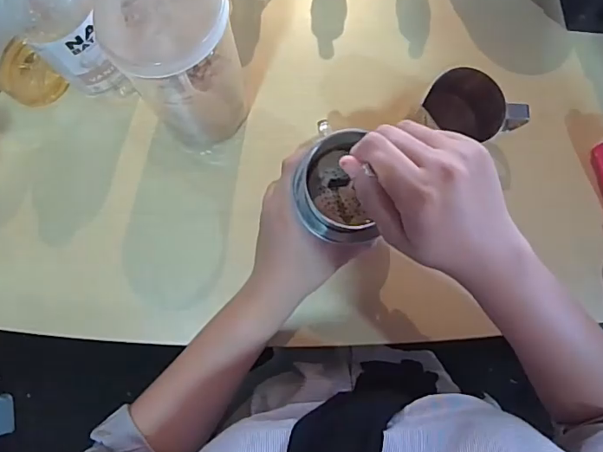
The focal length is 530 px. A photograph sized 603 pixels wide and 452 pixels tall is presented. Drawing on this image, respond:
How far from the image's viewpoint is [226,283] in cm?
49.8

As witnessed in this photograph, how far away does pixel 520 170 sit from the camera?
51.6cm

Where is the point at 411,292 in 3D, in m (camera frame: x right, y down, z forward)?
(0.104, 0.065, 0.502)

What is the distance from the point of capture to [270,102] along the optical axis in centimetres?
51.8

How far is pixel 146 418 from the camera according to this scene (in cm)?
43.5

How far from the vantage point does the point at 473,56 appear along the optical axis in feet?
1.72

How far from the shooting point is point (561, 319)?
0.35 meters

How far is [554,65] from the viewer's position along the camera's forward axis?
0.53 metres

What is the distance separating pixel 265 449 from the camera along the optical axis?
304 mm

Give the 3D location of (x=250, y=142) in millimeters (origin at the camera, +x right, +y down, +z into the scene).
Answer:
(-50, -80, 514)

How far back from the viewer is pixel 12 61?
0.50 metres
